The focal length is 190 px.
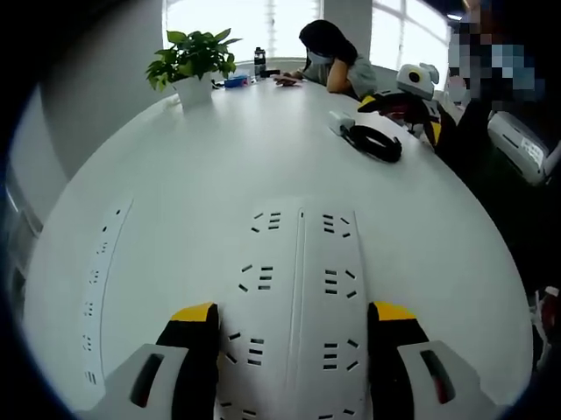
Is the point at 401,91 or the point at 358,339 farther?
the point at 401,91

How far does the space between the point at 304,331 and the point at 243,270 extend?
5.1cm

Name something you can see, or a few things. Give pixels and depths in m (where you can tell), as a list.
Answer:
- potted plant [193,63]
- charger [340,122]: 0.275 m
- white power strip [298,289]: 0.099 m
- seated person [333,57]

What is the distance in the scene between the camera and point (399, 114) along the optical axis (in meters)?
0.307

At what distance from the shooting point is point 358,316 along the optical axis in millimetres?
89

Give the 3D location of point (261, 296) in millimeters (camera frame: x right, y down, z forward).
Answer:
(-15, 42, 95)

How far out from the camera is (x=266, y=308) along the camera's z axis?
0.091m

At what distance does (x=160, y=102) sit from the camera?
83.2 cm

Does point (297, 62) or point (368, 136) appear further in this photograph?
point (297, 62)

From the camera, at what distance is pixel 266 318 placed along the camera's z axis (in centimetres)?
8.7

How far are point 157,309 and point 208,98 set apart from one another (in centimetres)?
77.0

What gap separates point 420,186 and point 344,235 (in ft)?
0.609

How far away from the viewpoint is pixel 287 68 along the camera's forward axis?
154.3 centimetres

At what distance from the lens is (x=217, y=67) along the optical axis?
1.662ft

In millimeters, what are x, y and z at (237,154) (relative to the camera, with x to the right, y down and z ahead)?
(-79, -100, 262)

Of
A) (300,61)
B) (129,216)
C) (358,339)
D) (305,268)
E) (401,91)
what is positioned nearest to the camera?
(358,339)

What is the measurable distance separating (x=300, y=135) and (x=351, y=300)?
28.6cm

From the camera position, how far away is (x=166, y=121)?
0.454 m
